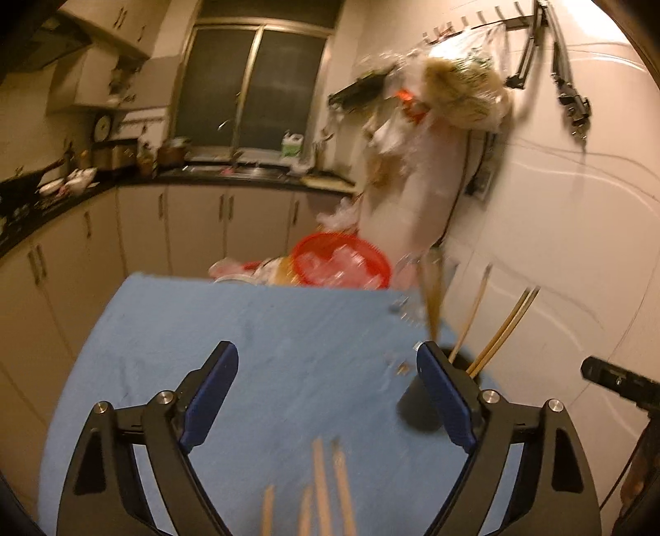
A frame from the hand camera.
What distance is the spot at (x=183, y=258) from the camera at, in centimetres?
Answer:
Approximately 135.0 cm.
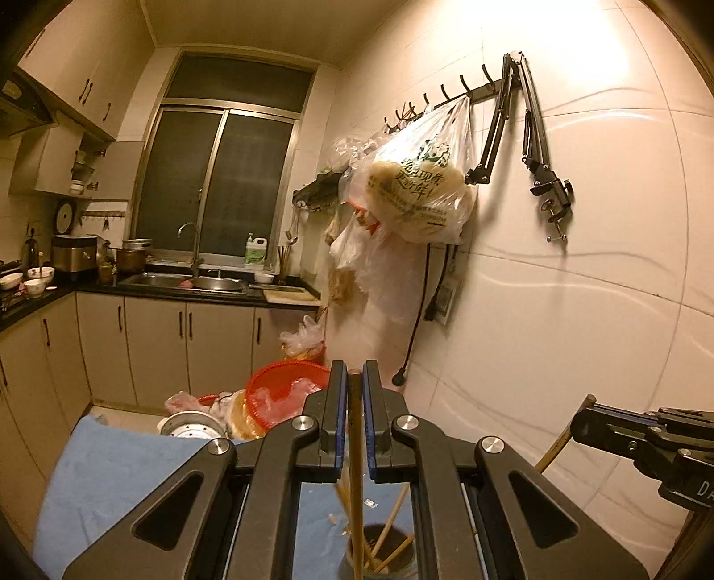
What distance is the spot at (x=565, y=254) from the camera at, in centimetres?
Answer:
Approximately 34.1 cm.
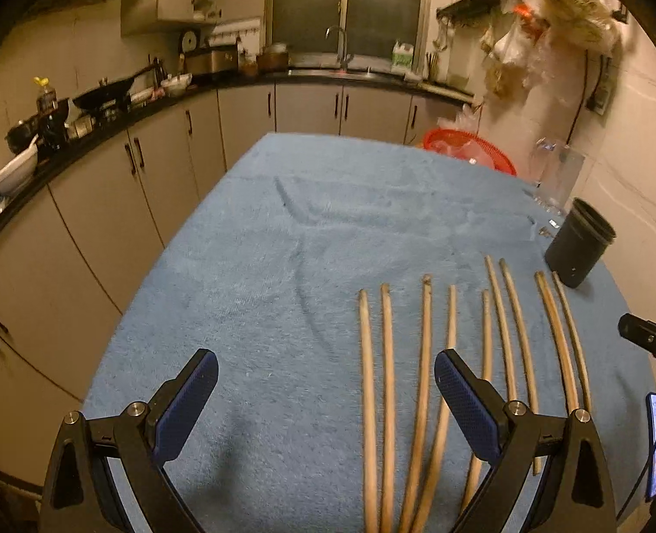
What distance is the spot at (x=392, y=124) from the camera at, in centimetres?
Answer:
Approximately 127.3 cm.
